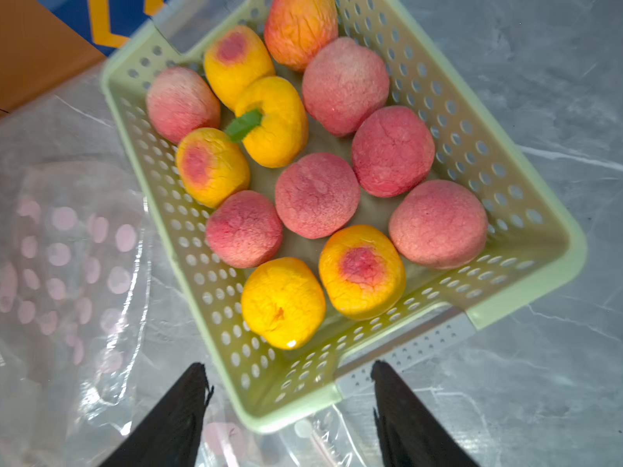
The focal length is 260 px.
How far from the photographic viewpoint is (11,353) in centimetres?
30.4

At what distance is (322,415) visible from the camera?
0.234 m

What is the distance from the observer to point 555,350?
21.1 centimetres

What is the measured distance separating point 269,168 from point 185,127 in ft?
0.264

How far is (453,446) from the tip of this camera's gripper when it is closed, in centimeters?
5.1

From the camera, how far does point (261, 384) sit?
18.7 cm

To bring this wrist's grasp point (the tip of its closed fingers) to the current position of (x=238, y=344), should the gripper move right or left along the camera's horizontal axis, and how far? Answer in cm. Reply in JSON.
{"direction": "left", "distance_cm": 4.6}

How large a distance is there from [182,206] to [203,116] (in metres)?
0.079

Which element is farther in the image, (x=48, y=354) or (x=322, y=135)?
(x=48, y=354)

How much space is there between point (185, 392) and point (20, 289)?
407 mm

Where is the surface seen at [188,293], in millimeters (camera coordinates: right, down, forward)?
(-86, 39, 175)

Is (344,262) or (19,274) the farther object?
(19,274)

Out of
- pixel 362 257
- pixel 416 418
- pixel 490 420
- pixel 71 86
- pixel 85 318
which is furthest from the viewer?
pixel 71 86

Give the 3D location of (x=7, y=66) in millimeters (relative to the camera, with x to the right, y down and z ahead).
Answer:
(-404, -207, 308)

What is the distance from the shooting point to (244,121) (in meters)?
0.189

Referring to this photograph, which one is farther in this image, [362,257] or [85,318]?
[85,318]

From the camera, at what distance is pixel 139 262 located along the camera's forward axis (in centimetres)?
25.7

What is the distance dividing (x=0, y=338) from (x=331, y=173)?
0.469m

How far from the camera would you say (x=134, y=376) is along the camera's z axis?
271 millimetres

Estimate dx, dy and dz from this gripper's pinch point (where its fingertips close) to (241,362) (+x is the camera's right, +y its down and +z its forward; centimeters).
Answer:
(-4.2, 3.5, 8.6)

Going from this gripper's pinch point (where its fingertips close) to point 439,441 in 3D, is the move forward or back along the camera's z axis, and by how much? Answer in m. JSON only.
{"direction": "back", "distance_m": 0.031}

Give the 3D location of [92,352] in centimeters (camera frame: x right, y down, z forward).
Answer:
(-24.8, 12.5, 27.8)

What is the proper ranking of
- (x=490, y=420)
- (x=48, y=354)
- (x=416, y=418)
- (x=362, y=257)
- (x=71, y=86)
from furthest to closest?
(x=71, y=86)
(x=48, y=354)
(x=490, y=420)
(x=362, y=257)
(x=416, y=418)

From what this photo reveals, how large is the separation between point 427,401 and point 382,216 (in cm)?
14.4

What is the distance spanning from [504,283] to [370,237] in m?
0.077

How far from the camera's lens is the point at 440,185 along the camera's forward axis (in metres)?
0.179

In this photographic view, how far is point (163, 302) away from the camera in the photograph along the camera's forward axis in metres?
0.272
